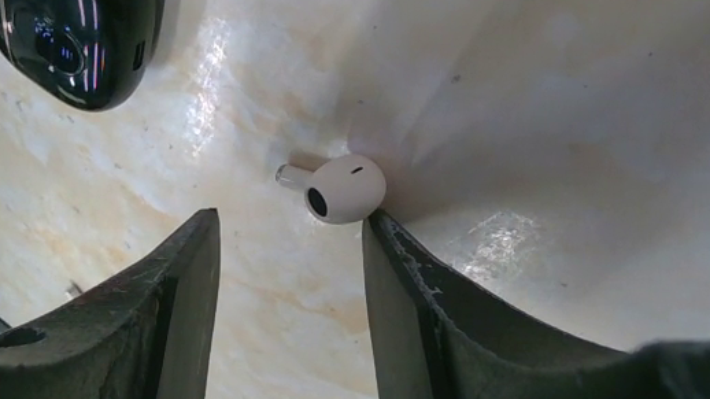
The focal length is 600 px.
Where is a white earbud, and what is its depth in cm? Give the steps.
Pixel: (344, 188)
Endpoints: (327, 161), (337, 223)
Span in the image = sqrt((337 - 327)**2 + (223 - 161)**2) = 63 px
True span ~ 1.5 cm
Distance = focal length * true span / span in the image = 600 * 1.5 / 63 = 14.3 cm
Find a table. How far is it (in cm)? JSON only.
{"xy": [618, 10], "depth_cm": 9.2}
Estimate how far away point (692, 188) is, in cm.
10.3
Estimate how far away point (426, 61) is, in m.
0.115
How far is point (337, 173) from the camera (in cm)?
13.8
